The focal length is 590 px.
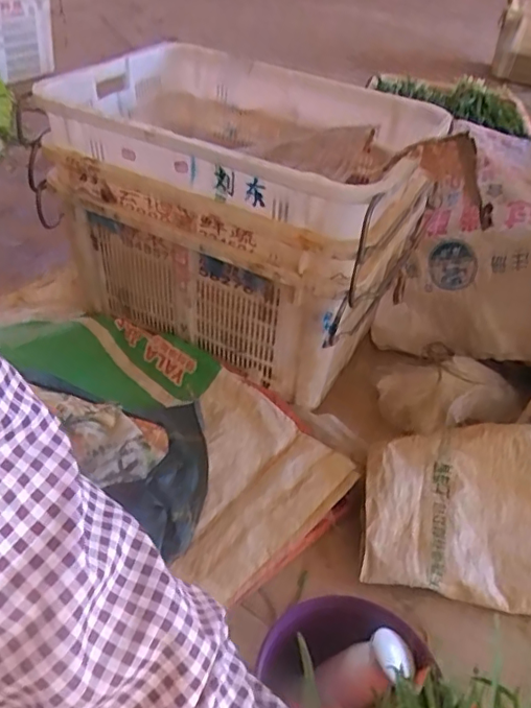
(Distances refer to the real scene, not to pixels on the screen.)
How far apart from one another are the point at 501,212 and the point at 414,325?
12.59 inches

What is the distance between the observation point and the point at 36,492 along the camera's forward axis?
0.249 m

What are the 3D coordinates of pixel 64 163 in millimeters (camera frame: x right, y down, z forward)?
(-356, -338, 1035)

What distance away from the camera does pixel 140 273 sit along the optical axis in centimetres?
114.7

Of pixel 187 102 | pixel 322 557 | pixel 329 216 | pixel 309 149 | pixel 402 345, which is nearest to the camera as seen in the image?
pixel 329 216

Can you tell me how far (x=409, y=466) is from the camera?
3.437ft

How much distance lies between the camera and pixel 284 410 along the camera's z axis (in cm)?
117.9

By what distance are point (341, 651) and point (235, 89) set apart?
3.404 ft

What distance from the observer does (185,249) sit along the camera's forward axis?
3.402 feet

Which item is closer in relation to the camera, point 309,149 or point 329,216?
point 329,216

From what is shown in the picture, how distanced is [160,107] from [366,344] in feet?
2.402

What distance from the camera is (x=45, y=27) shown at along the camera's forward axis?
2.171 meters

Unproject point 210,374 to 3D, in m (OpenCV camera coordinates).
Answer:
(-0.111, 0.041, 1.185)

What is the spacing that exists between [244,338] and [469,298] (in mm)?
555

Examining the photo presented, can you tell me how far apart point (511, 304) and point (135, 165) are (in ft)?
2.804

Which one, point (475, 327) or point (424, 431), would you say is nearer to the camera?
point (424, 431)

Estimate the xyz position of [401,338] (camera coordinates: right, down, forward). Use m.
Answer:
(0.332, -0.037, 1.436)

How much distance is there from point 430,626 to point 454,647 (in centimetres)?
4.4

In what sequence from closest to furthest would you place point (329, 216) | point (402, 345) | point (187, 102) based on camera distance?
1. point (329, 216)
2. point (187, 102)
3. point (402, 345)

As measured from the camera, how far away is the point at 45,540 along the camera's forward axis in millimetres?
245

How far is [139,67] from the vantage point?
120.5 cm

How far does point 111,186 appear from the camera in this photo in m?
1.020

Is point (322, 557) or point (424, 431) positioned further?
point (424, 431)
